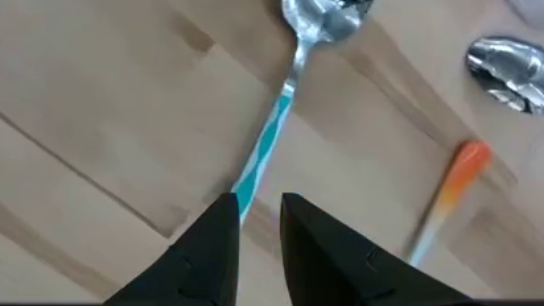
Question: Let me know the depth of the surface at column 37, row 247. I need it in centimetres. No need to be exact. Digits only.
Answer: 19

Question: Let me know the depth of the surface at column 380, row 92. I need it in centimetres. No need to be exact. Digits only.
Answer: 22

Question: Let me know the depth of the shiny-bowled metal spoon at column 316, row 20. I need it in centimetres. No need to be exact. Digits only.
Answer: 19

Question: Let me know the depth of the surface at column 107, row 24. I need it in centimetres. No need to be exact. Digits only.
Answer: 18

Question: Let me know the depth of the surface at column 106, row 45. I need it in centimetres. No need to be exact. Digits only.
Answer: 18

Question: Let me know the depth of the surface at column 340, row 27. I need it in centimetres. No need to be exact. Digits only.
Answer: 19

Question: Range to the surface at column 509, row 249? I need it in centimetres. No need to be exact. Digits only.
Answer: 26

